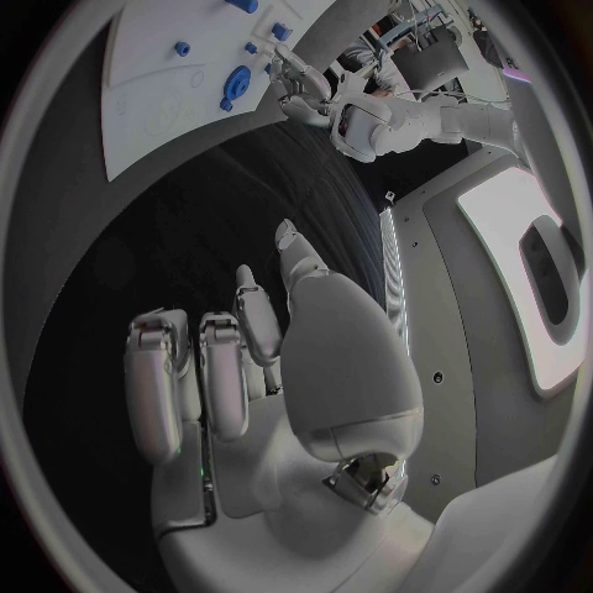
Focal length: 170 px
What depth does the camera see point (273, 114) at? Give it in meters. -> 0.46
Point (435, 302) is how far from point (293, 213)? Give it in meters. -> 1.51
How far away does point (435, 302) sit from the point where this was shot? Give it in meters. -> 1.28
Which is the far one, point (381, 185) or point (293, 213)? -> point (381, 185)
